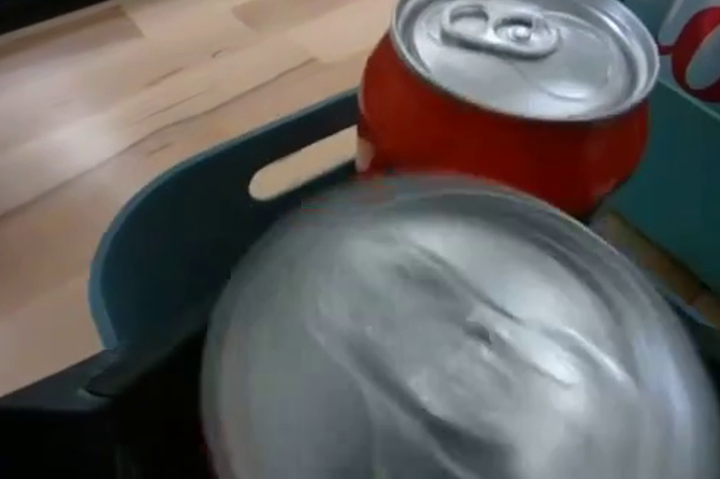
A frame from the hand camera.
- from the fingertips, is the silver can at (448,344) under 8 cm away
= yes
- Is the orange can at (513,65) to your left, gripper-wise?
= no
